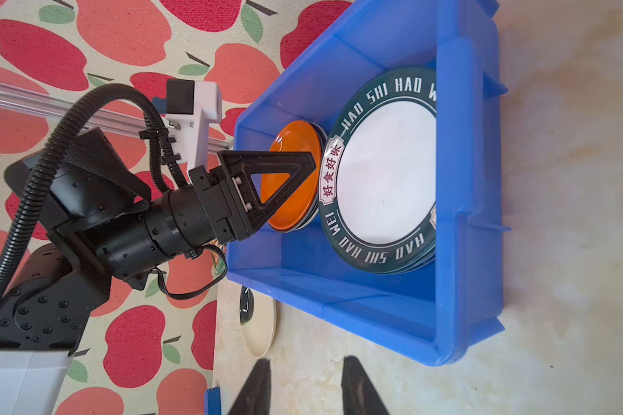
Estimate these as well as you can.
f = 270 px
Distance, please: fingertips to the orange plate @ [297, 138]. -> 33.6 centimeters
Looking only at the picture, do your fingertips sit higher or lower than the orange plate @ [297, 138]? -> lower
